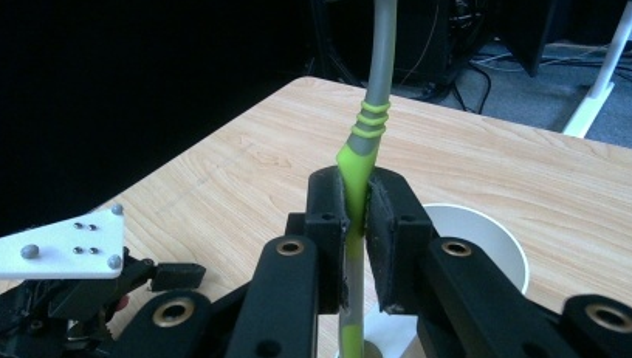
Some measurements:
**Tell me the distance from the viewpoint to the point at (194, 242). Measure in inches.**
13.4 inches

**ok so the point at (205, 192) and the point at (209, 103), which one is further away from the camera in this shot**
The point at (209, 103)

**Which is further into the scene, the point at (261, 48) or the point at (482, 202)?**
The point at (261, 48)

**If I drew a straight line from the point at (194, 242) to the point at (209, 103), how long would it be, in inches?**
34.7 inches

